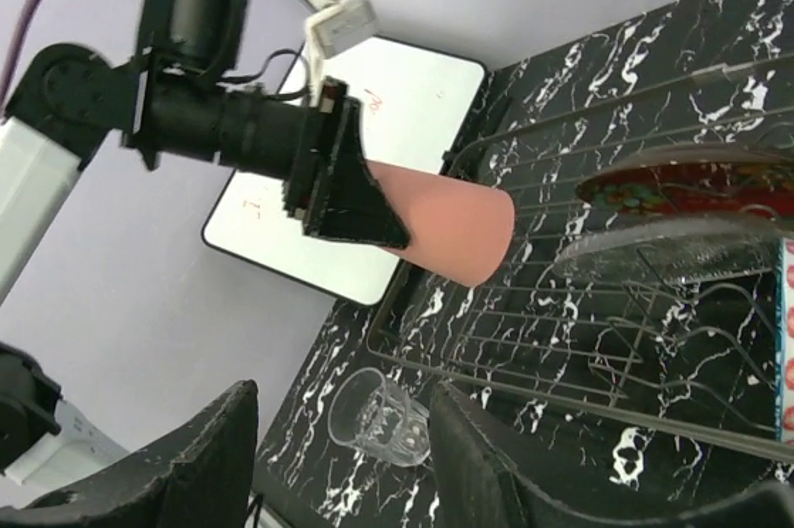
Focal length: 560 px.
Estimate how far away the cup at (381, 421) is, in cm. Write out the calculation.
Actual span ~ 7.7 cm
Edges: (370, 454), (395, 385)
Span in pixels = sqrt((395 - 370)**2 + (454 - 385)**2) = 73 px
Distance from the camera = focal length * actual span / span in pixels = 560 * 7.7 / 73 = 59.1 cm
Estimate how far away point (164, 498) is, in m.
0.076
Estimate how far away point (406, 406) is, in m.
0.582
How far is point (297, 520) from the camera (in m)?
0.693
